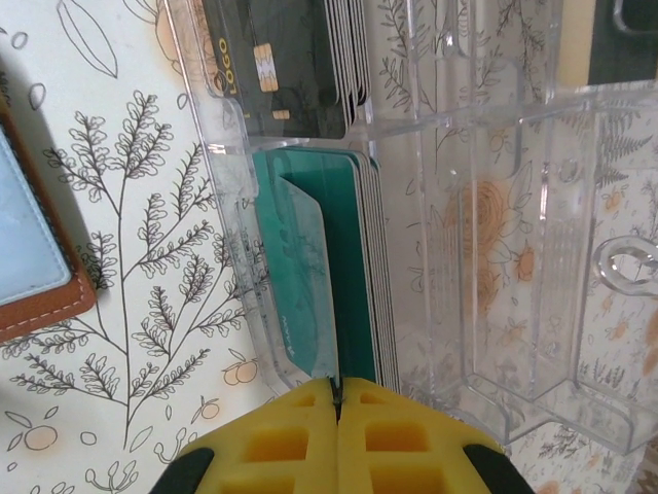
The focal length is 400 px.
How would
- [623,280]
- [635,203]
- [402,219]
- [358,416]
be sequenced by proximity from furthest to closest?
1. [623,280]
2. [635,203]
3. [402,219]
4. [358,416]

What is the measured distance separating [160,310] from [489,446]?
11.2 centimetres

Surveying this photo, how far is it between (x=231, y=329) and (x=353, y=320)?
6.0 centimetres

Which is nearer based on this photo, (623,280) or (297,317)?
(297,317)

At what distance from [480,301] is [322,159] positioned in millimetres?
152

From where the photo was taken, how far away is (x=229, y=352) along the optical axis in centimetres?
15.5

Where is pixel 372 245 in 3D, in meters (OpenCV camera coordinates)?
(0.010, 0.000, 0.101)

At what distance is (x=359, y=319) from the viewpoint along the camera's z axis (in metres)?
0.110

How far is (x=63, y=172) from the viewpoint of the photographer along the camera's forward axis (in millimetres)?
113

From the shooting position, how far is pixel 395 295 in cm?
18.5

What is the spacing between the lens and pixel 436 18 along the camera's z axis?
15.5cm

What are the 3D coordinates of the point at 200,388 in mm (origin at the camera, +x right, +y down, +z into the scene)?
(-50, 54, 153)

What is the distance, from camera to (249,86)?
114mm

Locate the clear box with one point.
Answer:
[494,206]

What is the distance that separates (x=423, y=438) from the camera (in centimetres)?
6.9

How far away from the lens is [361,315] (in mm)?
108

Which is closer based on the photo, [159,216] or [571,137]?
[159,216]

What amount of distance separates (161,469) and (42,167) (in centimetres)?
11.9

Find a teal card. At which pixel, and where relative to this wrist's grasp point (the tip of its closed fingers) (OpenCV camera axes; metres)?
(303, 279), offset (-0.010, -0.026, 0.030)
